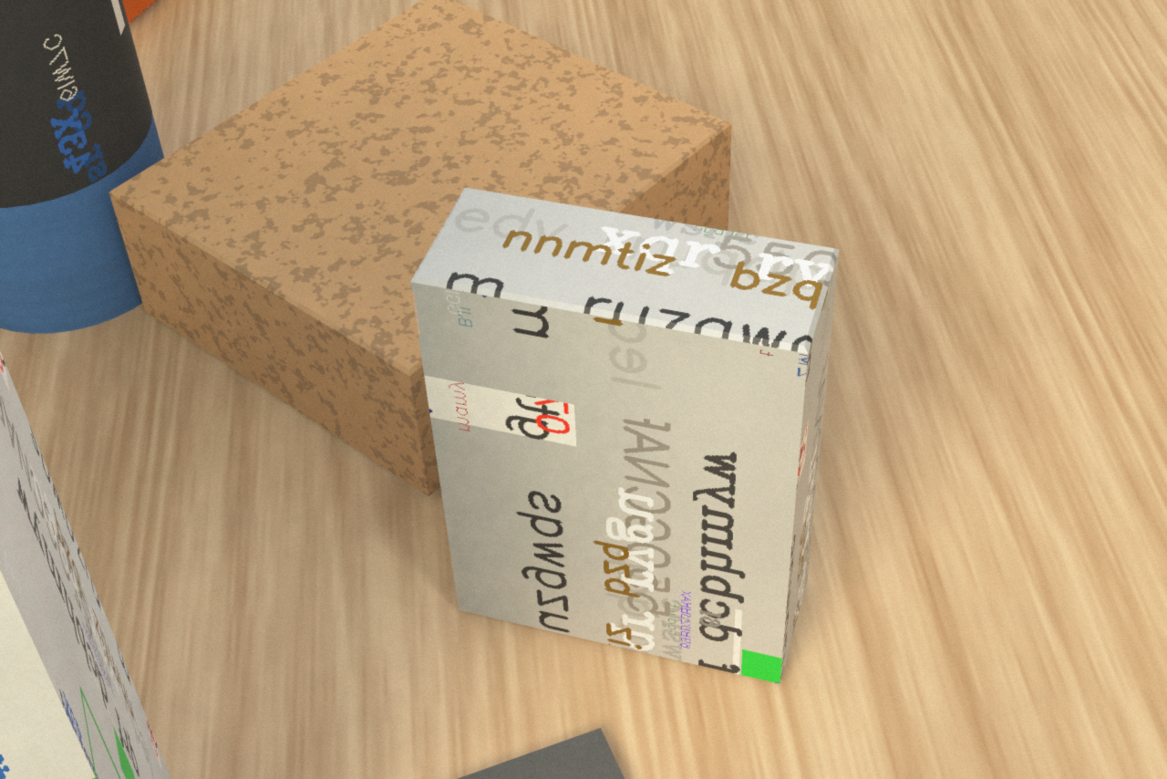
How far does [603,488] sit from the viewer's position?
298mm

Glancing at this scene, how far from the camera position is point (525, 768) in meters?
0.31

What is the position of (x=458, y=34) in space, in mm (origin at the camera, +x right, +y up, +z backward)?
(-33, 93, -425)

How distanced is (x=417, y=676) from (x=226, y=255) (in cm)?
10.6

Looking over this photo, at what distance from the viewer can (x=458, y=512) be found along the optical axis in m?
0.32

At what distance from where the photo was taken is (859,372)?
0.39 meters

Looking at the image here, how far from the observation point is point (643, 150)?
386 millimetres

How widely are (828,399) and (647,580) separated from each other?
0.288 ft

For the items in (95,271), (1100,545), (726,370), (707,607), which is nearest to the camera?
(726,370)

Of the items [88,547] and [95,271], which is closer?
[88,547]

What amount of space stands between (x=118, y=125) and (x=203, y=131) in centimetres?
8.4

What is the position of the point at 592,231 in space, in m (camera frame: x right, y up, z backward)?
(0.002, 0.027, -0.282)

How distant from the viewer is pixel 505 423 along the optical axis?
29.4 centimetres

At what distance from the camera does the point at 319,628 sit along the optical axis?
338 mm

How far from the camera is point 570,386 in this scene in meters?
0.28

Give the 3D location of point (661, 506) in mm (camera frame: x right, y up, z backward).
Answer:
(14, -21, -297)

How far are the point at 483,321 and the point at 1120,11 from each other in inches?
11.80

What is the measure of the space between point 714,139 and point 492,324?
5.23 inches

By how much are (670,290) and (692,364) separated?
13 mm

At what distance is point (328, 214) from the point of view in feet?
1.23

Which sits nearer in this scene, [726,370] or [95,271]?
[726,370]

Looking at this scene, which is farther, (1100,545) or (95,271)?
(95,271)

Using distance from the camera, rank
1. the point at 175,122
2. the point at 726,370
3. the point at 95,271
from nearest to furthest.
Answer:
the point at 726,370 → the point at 95,271 → the point at 175,122
